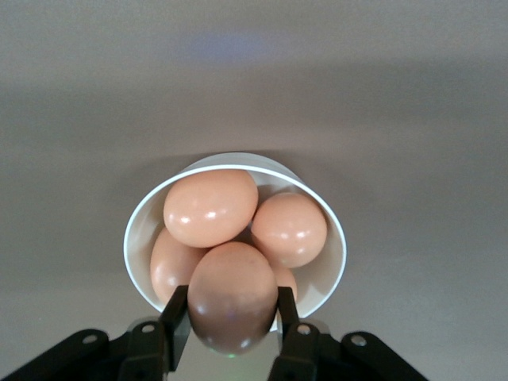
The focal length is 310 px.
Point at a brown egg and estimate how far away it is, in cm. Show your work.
Position in the image: (232, 297)
Opposite edges: (232, 242), (232, 355)
Size in the image = 355 - 242 = 113 px
Real size ≈ 5.1 cm
Depth = focal length · real size / size in the image = 310 · 5.1 / 113 = 14.0 cm
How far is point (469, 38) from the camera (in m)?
0.156
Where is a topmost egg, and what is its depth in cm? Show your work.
Position in the image: (210, 205)
Opposite edges: (163, 208), (255, 208)
Size in the image = 255 - 163 = 92 px
Real size ≈ 4.8 cm
Depth = focal length · real size / size in the image = 310 · 4.8 / 92 = 16.2 cm
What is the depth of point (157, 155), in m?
0.185
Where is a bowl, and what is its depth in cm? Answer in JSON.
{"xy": [318, 278], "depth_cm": 18.4}
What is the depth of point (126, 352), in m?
0.106
